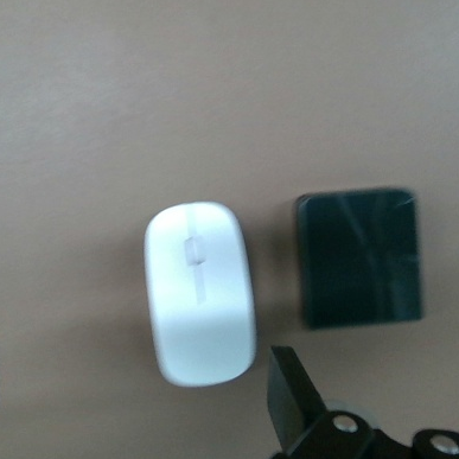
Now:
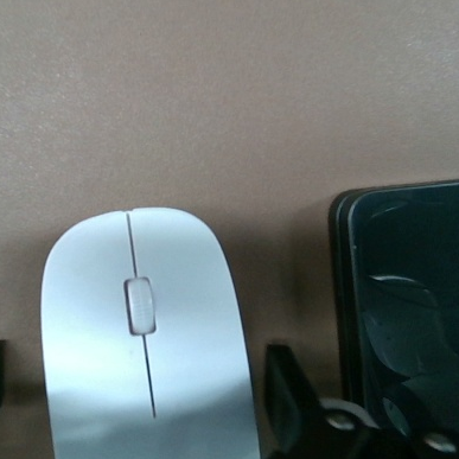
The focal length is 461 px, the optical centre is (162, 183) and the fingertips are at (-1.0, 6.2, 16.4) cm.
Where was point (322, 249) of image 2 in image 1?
[289, 229]
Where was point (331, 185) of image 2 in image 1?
[295, 190]
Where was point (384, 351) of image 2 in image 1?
[321, 293]
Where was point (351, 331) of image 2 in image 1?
[305, 279]
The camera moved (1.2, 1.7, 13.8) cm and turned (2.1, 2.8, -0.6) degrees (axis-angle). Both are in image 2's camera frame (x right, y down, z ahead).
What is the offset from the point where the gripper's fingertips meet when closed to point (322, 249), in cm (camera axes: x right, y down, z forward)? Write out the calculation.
Same point in image 1: (289, 229)
Lens distortion: small
Corrected for the turn = (289, 229) rotated by (-2.1, -2.8, 0.6) degrees = (265, 247)
Parallax in x = 265 - 322 = -57 px
Pixels from centre = 265 - 162 = 103 px
Depth = (focal length * move right - pixels from centre * move ahead) / parallax = (461 * 1.2 - 103 * 13.8) / (-57) = (553.2 - 1421.4) / (-57) = -868.2 / (-57) = 15.2 cm
Right of the camera = (x - centre x) * depth / focal length = (322 - 162) * 15.2 / 461 = 5.3 cm
Down from the camera = (y - centre y) * depth / focal length = (249 - 183) * 15.2 / 461 = 2.2 cm
From the fingertips = (right, down, depth) - fingertips = (5.3, 2.2, 15.2) - (-1.0, 6.2, 16.4) = (6.3, -4.0, -1.2) cm
Between the fingers? no
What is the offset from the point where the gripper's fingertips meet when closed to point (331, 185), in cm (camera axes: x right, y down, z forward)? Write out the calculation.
Same point in image 1: (295, 190)
Lens distortion: small
Corrected for the turn = (295, 190) rotated by (-2.1, -2.8, 0.6) degrees = (271, 208)
Parallax in x = 271 - 331 = -60 px
Pixels from centre = 271 - 162 = 109 px
Depth = (focal length * move right - pixels from centre * move ahead) / parallax = (461 * 1.2 - 109 * 13.8) / (-60) = (553.2 - 1504.2) / (-60) = -951 / (-60) = 15.8 cm
Right of the camera = (x - centre x) * depth / focal length = (331 - 162) * 15.8 / 461 = 5.8 cm
Down from the camera = (y - centre y) * depth / focal length = (185 - 183) * 15.8 / 461 = 0.1 cm
From the fingertips = (right, down, depth) - fingertips = (5.8, 0.1, 15.8) - (-1.0, 6.2, 16.4) = (6.8, -6.1, -0.6) cm
Between the fingers? no
